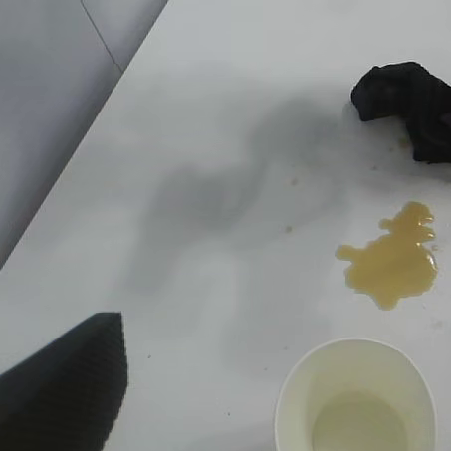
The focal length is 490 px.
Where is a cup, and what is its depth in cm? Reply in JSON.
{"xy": [355, 415], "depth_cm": 28.0}
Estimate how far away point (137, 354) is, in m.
0.319
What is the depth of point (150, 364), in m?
0.315
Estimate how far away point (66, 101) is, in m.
0.418
